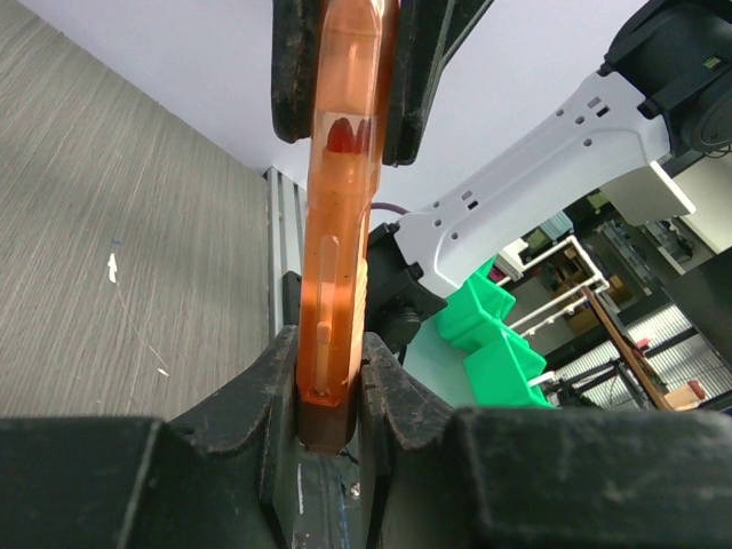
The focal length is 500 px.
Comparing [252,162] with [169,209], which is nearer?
[169,209]

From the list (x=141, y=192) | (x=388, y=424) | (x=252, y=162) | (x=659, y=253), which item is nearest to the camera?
(x=388, y=424)

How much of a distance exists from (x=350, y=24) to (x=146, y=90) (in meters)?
0.57

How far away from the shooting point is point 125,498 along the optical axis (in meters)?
0.03

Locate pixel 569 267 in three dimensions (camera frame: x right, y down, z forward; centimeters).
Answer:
(161.4, -5.9, 404.9)

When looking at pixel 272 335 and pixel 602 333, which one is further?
pixel 602 333

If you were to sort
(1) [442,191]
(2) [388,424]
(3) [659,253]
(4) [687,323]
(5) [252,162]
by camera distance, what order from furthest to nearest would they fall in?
(3) [659,253], (4) [687,323], (1) [442,191], (5) [252,162], (2) [388,424]

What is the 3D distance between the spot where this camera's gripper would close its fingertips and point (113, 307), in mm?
253

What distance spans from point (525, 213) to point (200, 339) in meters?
0.27

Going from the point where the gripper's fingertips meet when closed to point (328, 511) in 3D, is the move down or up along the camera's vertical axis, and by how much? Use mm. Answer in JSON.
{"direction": "down", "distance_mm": 164}

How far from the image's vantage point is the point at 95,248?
35.7 centimetres

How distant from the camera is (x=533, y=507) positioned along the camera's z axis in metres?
0.03

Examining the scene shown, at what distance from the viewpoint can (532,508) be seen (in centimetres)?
3.1

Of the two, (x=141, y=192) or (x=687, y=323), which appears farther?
(x=687, y=323)

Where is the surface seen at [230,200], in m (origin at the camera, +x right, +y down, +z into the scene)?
(-0.153, -0.083, 0.549)

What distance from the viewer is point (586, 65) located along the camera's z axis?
2.139 ft

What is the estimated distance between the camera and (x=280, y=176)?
68.7cm

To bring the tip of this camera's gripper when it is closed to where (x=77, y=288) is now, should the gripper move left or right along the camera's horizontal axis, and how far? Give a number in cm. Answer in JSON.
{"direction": "left", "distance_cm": 18.5}

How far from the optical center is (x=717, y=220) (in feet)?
14.44

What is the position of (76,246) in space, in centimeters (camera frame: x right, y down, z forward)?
(-21.0, -2.0, 34.4)

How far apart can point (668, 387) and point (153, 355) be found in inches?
125.60

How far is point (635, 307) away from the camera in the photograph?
12.052ft

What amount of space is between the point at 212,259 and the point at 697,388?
104.80 inches

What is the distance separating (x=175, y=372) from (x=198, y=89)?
0.38 m

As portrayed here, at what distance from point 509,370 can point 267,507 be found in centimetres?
67.7

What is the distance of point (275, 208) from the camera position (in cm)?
61.5

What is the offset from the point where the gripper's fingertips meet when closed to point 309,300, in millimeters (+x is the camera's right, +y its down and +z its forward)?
(1, -14, -53)
